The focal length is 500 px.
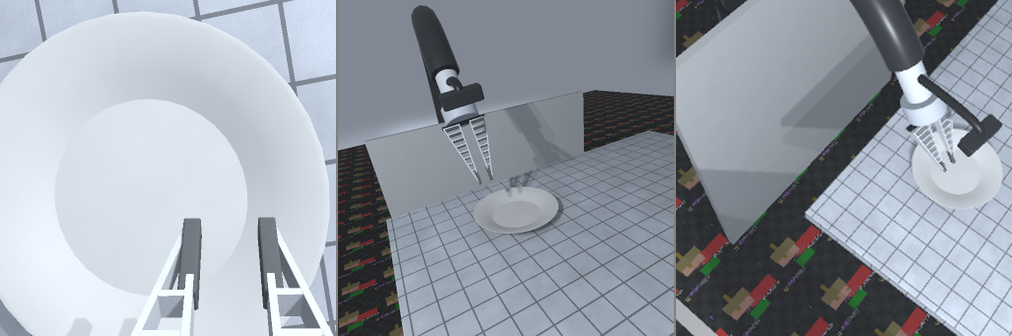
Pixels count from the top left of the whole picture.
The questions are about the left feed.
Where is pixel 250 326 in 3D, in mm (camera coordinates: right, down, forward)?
(39, 75, 231)

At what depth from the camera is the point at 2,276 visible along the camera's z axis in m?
0.258

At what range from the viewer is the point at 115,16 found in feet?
0.764

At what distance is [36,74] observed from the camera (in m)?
0.247

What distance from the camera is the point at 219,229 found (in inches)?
9.64

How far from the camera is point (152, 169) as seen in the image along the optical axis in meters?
0.250

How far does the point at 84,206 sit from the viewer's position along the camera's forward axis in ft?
0.854

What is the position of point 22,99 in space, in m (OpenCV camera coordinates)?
(-0.069, -0.033, 0.250)

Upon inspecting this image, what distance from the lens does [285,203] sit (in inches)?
8.98

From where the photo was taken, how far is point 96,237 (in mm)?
260
